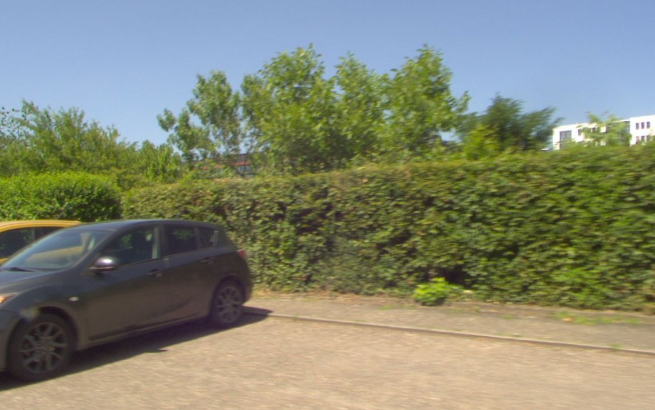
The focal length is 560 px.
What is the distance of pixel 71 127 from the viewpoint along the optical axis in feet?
67.9

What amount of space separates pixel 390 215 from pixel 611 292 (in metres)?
3.27

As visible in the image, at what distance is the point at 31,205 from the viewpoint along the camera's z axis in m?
13.7

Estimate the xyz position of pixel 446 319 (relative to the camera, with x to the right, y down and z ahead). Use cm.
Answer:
(159, 147, 752)

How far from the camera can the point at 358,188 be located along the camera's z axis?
9.21 metres

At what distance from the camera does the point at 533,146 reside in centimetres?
964

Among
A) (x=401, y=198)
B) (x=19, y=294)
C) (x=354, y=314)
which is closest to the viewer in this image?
(x=19, y=294)

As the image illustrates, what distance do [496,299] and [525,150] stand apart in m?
2.98

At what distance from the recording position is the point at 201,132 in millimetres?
12764

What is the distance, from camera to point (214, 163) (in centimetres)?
1221

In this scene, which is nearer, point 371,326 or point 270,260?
point 371,326

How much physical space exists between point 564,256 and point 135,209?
29.2 ft

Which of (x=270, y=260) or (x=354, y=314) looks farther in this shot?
(x=270, y=260)

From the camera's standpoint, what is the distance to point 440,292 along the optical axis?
331 inches

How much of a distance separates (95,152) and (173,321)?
1571 cm

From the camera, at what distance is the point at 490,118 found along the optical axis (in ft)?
31.9

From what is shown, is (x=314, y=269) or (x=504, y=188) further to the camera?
(x=314, y=269)

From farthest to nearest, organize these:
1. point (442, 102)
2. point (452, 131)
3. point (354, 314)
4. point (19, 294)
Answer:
point (442, 102)
point (452, 131)
point (354, 314)
point (19, 294)

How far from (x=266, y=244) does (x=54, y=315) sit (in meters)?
5.20

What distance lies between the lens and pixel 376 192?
357 inches

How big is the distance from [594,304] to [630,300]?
1.41ft

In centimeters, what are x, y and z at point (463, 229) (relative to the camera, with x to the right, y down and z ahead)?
(201, 35, 841)

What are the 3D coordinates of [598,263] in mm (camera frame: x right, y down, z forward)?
(3548, 737, 7456)
